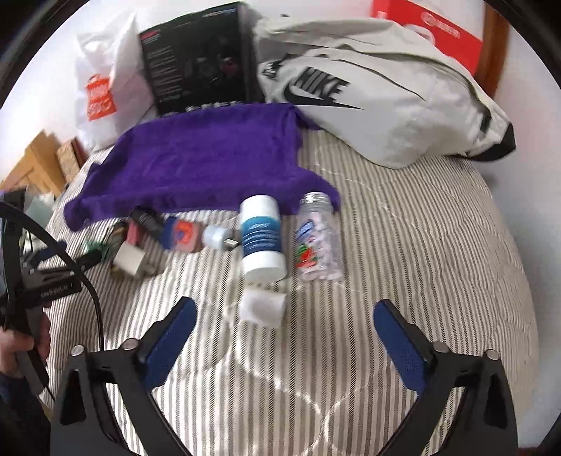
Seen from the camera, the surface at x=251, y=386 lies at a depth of 13.9 centimetres.
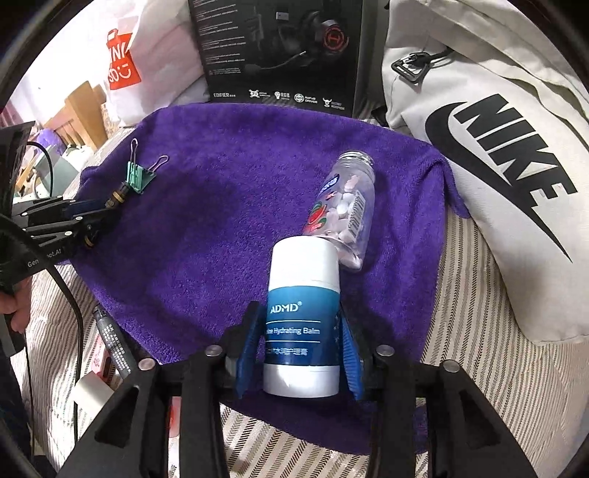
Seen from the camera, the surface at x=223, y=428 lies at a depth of 9.8 centimetres.
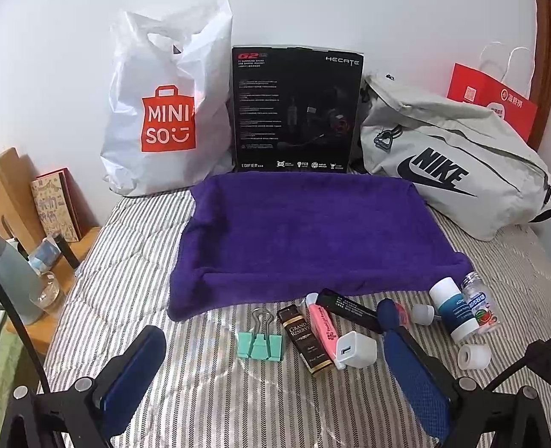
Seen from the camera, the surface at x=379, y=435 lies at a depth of 16.0 centimetres.
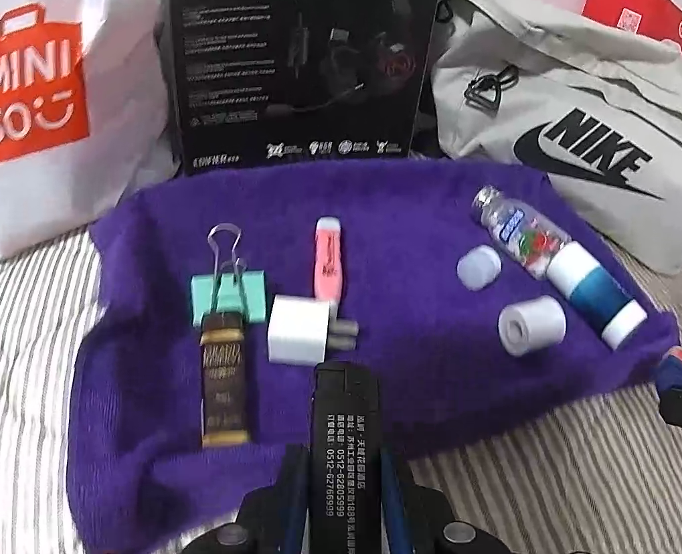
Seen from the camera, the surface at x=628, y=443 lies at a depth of 18.9 centimetres.
